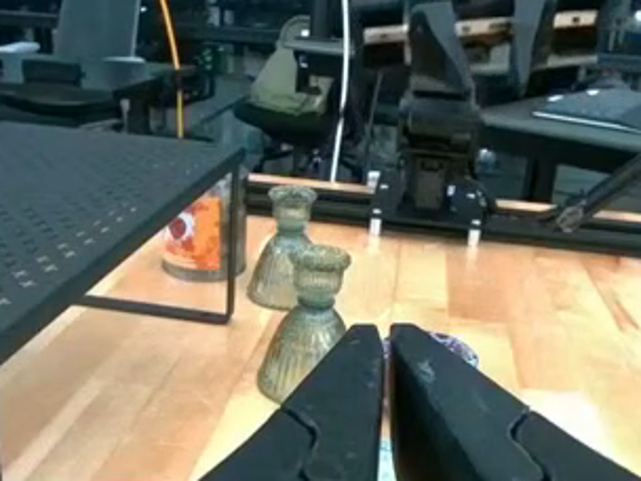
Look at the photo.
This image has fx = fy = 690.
The surface at (500, 342) is at a depth of 52.9 cm.
Looking at the surface at (117, 416) and the surface at (576, 207), the camera sits closer to the surface at (117, 416).
In this image, the depth of the surface at (401, 285) is roughly 61.9 cm.
The surface at (79, 433) has a depth from the camera of 38.7 cm.
The depth of the surface at (190, 330) is 51.4 cm.
From the look of it, the surface at (612, 235) is 74.3 cm from the camera.
